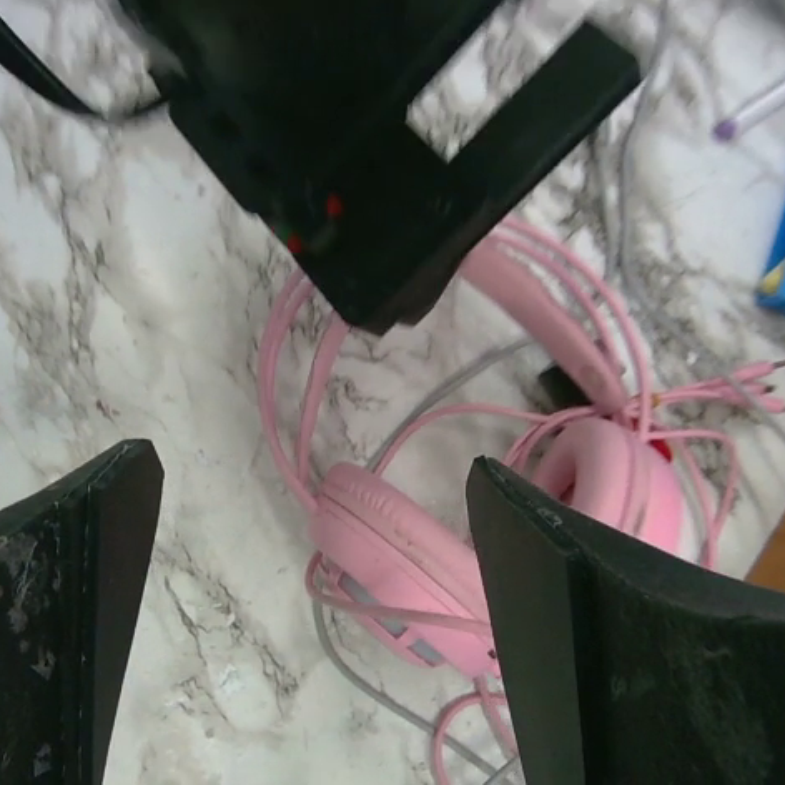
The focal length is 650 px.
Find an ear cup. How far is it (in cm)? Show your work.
Location: (587, 461)
Edge pixels: (553, 445), (682, 510)
Size in pixels = √((682 - 553)² + (510 - 445)²) = 144 px
True size ≈ 6.4 cm
Distance = focal length × true size / size in pixels = 650 × 6.4 / 144 = 28.9 cm
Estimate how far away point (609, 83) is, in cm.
16.1
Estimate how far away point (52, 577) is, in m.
0.095
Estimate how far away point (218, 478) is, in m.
0.345
